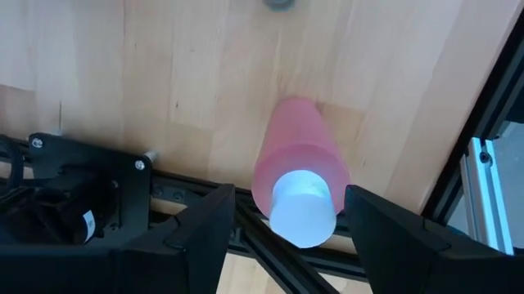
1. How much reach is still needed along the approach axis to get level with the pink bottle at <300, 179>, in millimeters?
About 5 millimeters, forward only.
